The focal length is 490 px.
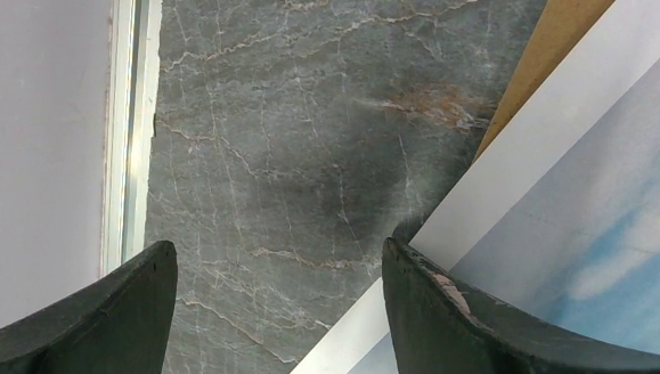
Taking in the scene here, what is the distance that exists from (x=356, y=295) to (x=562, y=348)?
94 mm

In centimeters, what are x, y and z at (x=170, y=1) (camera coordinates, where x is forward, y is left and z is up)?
(17.1, 5.7, 6.6)

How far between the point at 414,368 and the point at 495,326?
0.123ft

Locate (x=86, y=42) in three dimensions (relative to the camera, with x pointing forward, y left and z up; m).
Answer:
(0.246, 0.127, 0.075)

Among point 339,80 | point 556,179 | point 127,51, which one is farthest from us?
point 127,51

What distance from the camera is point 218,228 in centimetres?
18.5

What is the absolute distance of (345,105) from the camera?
150mm

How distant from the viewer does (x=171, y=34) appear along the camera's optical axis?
0.175 metres

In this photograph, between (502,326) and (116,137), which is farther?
(116,137)

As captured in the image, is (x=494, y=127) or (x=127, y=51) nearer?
(x=494, y=127)

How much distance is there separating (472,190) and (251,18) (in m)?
0.087

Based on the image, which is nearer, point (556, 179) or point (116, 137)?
point (556, 179)

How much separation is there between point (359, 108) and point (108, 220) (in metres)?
0.198

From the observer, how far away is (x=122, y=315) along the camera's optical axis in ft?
0.307

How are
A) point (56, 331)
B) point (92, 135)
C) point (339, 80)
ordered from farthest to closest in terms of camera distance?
point (92, 135) > point (339, 80) > point (56, 331)

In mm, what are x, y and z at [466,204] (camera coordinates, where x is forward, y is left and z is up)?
(140, -37, -5)

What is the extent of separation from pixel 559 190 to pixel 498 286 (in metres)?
0.031

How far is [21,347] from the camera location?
6.8 cm

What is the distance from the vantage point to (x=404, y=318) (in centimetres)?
12.5

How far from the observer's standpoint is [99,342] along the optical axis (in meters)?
0.082

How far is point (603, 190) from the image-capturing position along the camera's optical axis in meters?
0.124

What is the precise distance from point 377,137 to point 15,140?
18.7 cm

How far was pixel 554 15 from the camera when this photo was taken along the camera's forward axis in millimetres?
119
